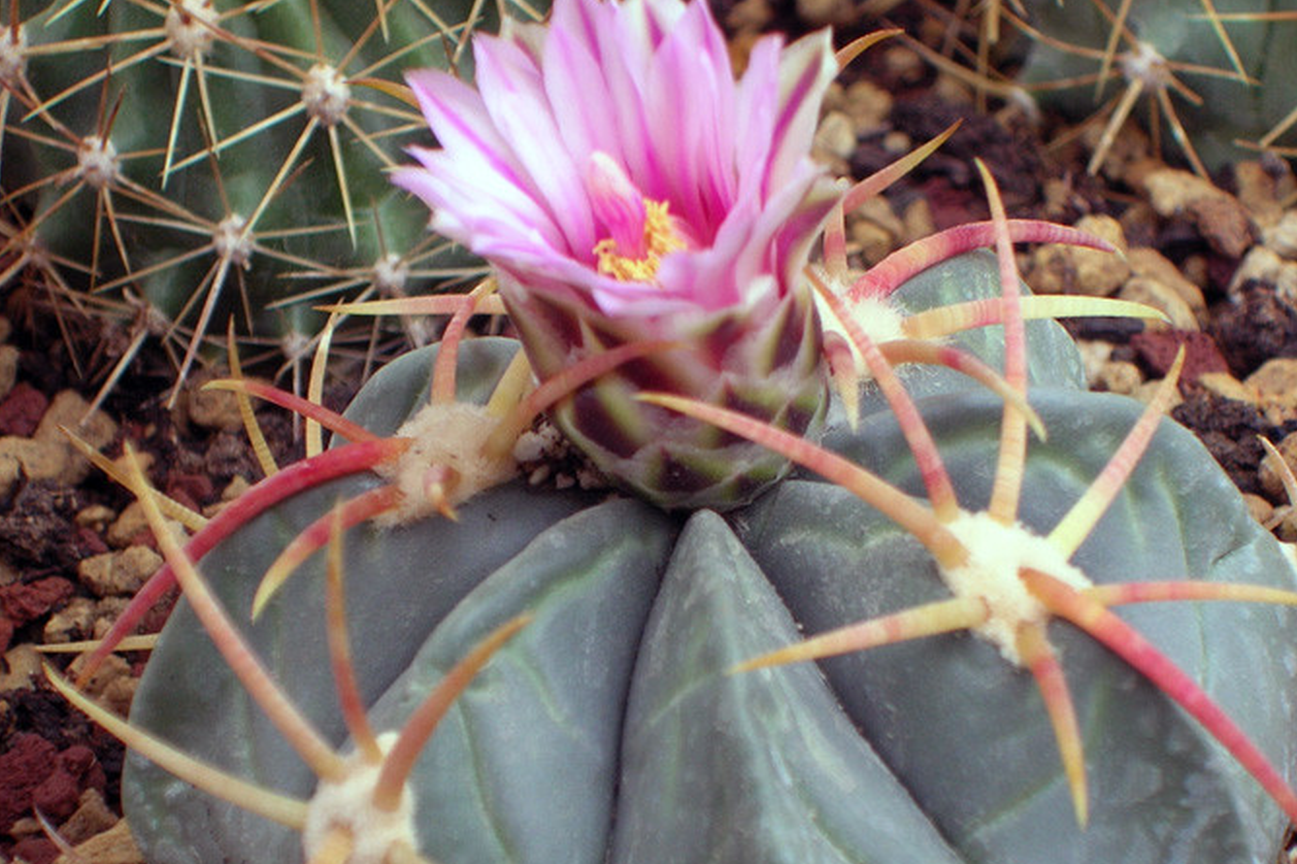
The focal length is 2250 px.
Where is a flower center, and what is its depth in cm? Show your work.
Location: (628, 224)
Edges: (595, 152), (653, 280)
Size in the image = √((653 − 595)² + (280 − 152)²) = 141 px
Physical size ≈ 1.1 cm
Depth = focal length × physical size / size in the image = 2250 × 1.1 / 141 = 17.6 cm
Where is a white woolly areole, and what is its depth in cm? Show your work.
Location: (1004, 575)
Edges: (979, 515), (1022, 664)
Size in the image = √((1022 − 979)² + (664 − 515)²) = 155 px
Physical size ≈ 1.1 cm
Depth = focal length × physical size / size in the image = 2250 × 1.1 / 155 = 16.0 cm
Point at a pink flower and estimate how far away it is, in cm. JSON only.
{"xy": [643, 220], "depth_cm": 17.3}
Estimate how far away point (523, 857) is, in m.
0.167
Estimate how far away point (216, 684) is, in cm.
19.2
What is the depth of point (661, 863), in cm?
16.4
